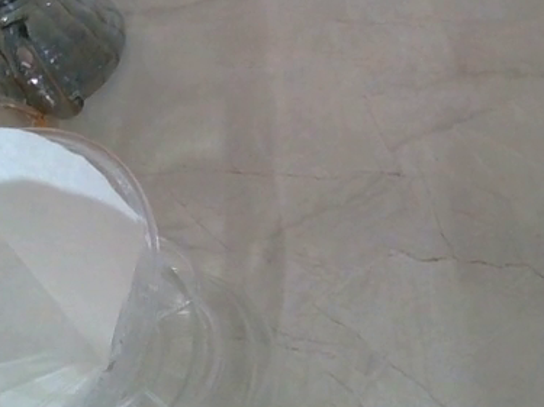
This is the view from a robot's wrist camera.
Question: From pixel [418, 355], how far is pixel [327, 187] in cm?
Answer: around 10.5 cm

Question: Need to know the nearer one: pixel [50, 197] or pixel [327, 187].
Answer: pixel [50, 197]

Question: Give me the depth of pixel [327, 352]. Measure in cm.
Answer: around 29.8 cm

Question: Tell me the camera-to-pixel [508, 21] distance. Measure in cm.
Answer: around 35.7 cm

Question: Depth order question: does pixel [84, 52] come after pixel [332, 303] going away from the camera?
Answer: yes

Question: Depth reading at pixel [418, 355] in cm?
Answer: around 28.9 cm

